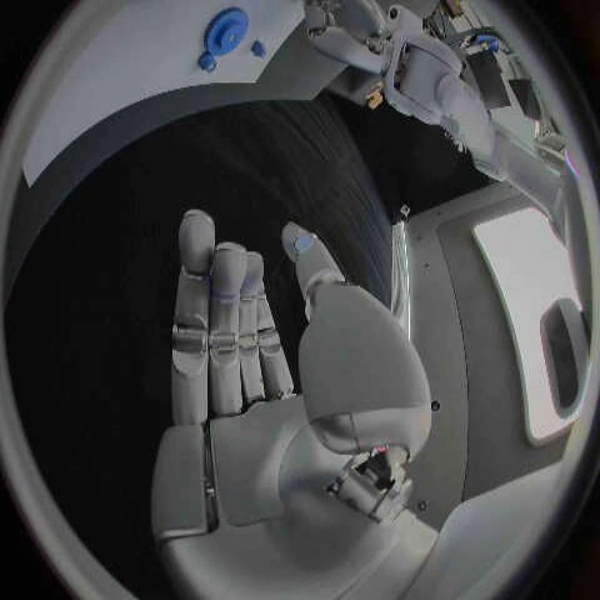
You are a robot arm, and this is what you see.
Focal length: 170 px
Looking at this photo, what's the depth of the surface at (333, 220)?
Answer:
Around 1.170 m
